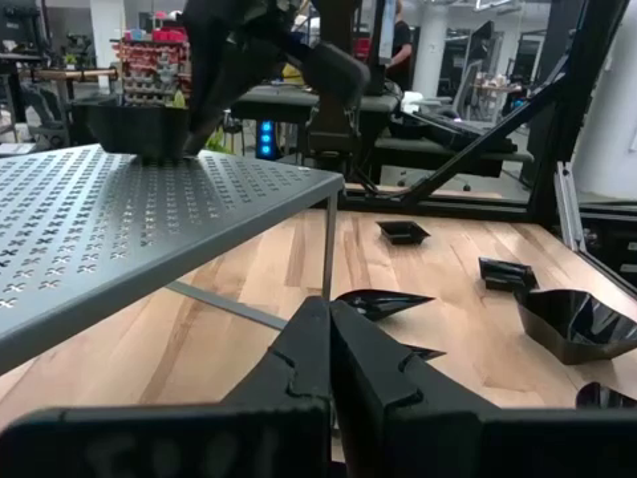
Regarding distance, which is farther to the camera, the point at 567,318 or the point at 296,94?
the point at 296,94

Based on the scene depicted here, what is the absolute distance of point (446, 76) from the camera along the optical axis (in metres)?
3.576

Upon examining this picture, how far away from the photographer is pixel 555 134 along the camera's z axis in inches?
27.07

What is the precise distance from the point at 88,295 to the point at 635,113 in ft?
12.412

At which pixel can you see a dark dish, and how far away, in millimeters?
(137,129), 323 millimeters

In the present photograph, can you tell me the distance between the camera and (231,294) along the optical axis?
0.472 meters

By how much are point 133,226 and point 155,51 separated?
4.049m

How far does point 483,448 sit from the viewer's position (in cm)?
3.9

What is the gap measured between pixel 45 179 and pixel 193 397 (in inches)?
7.50

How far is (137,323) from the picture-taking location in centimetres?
40.7

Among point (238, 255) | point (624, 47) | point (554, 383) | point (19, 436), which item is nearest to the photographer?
point (19, 436)

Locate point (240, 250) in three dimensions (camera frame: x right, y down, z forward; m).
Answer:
(-0.104, 0.015, 0.570)

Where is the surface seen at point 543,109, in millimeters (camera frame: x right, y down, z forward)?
(348, -201, 686)

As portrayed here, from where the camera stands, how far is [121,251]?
0.188m

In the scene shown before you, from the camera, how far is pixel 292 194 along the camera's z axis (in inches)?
11.43

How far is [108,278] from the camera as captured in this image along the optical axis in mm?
165

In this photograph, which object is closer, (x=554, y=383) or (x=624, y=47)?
(x=554, y=383)

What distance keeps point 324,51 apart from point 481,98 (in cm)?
376.9
